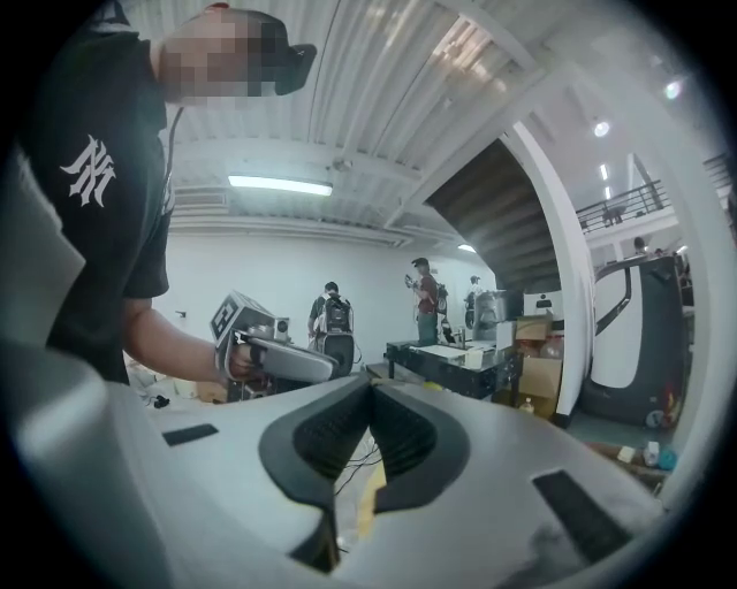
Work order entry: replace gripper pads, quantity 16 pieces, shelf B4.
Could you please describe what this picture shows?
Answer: A fisheye view past a gripper's jaws shows a person in a black shirt and cap holding a handheld device in a white-walled workshop, with other people and a dark table in the background.
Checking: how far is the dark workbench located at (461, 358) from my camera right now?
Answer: 3.1 ft
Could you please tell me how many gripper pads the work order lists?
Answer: The work order lists 16 pieces.
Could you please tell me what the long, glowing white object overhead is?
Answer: It is a ceiling light.
